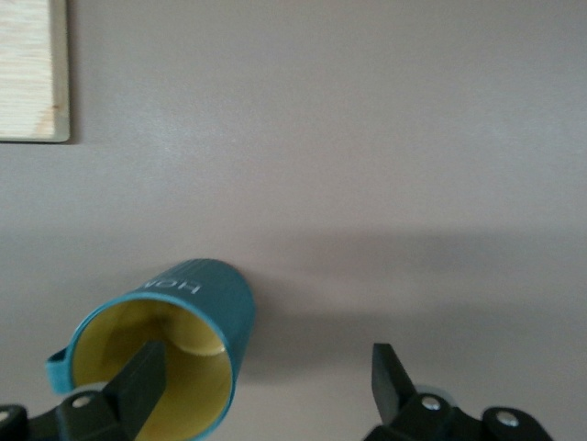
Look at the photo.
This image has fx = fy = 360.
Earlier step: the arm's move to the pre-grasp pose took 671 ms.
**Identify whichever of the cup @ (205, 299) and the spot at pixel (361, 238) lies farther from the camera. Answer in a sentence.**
The spot at pixel (361, 238) sits farther back.

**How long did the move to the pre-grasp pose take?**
671 ms

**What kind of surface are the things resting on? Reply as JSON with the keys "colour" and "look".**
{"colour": "grey", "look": "plain and smooth"}

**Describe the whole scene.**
A blue mug with a yellow inside lies on its side on a plain grey surface, with one black gripper finger reaching into its opening. The other gripper finger is at the lower right, and the corner of a pale wooden object shows at the top left. Soft shadows fall across the surface.

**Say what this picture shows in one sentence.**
A robot gripper's black fingers are open near a tipped-over blue mug with a yellow interior on a grey surface.

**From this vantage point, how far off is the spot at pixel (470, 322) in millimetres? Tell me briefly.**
Somewhere near 266mm.

